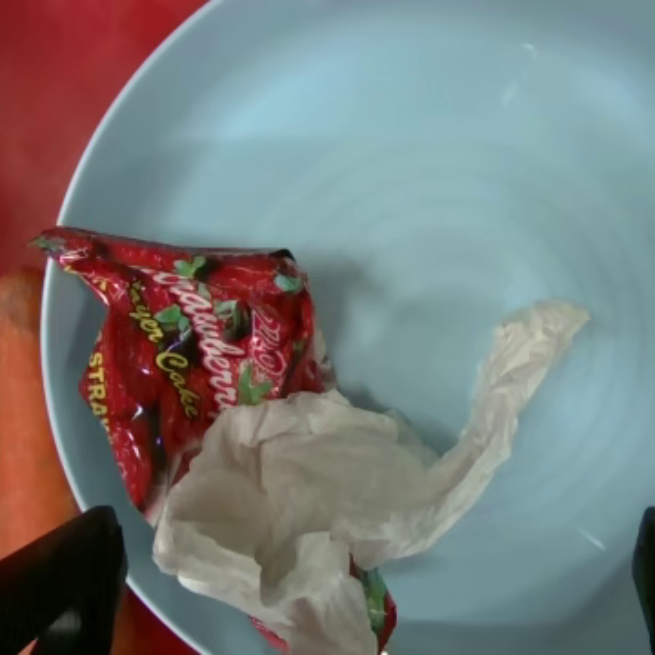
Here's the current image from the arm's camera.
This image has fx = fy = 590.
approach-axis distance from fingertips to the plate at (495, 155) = 78 mm
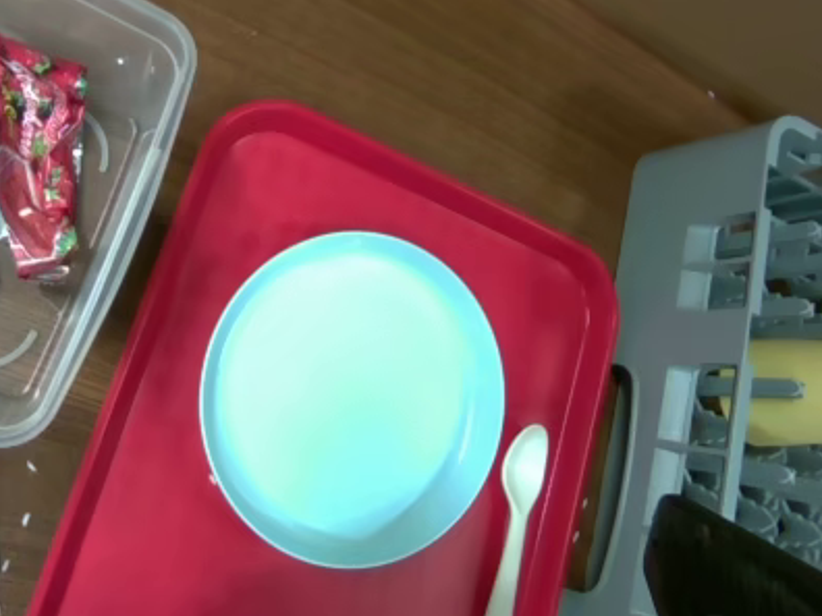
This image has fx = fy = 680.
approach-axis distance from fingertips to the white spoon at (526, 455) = 266 mm
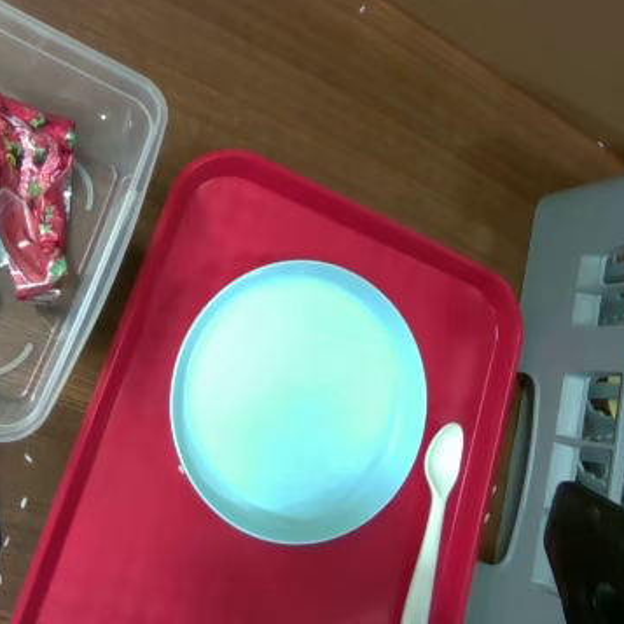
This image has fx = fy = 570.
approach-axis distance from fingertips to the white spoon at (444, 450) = 265 mm
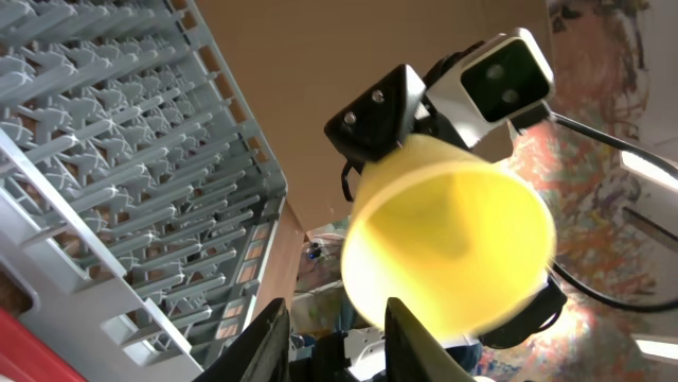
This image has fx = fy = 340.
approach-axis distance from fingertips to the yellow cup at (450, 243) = 73 mm
